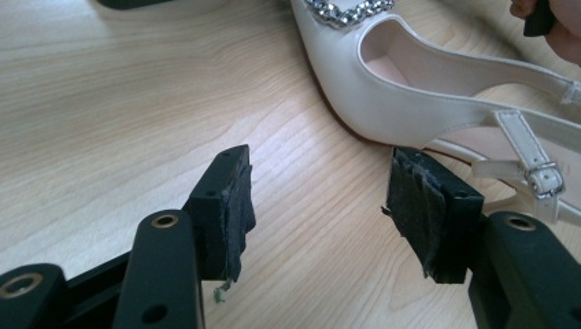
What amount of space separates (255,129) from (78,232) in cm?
9.7

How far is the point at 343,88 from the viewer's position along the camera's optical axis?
0.18 meters

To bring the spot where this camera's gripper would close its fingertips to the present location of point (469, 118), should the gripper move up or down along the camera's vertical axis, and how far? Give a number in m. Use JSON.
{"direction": "up", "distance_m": 0.024}

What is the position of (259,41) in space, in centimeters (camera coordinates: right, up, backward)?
(-2.1, 8.5, -20.6)

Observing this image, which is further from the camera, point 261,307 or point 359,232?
point 359,232

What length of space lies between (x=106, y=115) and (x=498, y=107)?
186mm

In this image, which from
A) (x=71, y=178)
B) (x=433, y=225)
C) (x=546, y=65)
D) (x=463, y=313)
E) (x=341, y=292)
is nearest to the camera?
(x=433, y=225)

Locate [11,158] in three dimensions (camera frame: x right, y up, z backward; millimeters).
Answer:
(-116, 3, -123)

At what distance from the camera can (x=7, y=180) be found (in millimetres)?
119

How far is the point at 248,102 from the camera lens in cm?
17.9

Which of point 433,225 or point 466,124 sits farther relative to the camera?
point 466,124

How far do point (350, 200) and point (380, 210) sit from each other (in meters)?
0.02

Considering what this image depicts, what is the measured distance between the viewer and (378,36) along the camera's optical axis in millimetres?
215

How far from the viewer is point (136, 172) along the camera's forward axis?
5.44 inches

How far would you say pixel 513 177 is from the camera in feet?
0.45

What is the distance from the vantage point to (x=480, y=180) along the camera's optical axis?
224mm

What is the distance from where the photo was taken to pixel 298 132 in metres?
0.18

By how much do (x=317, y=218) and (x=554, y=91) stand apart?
13.4 cm

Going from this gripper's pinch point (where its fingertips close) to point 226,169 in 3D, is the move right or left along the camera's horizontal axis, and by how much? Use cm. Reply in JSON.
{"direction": "left", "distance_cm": 2.8}

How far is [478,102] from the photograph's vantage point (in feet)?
0.46

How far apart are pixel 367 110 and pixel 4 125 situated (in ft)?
0.58

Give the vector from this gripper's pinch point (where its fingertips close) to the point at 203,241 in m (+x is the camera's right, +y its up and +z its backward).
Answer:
(-0.032, -0.017, 0.038)

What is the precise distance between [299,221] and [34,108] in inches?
5.31

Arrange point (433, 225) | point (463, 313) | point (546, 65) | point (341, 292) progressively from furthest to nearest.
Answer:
point (546, 65), point (463, 313), point (341, 292), point (433, 225)

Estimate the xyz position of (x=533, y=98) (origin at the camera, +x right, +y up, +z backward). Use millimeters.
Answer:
(265, 73, -321)

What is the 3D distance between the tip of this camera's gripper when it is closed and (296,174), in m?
0.06

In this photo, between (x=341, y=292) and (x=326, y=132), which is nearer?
(x=341, y=292)
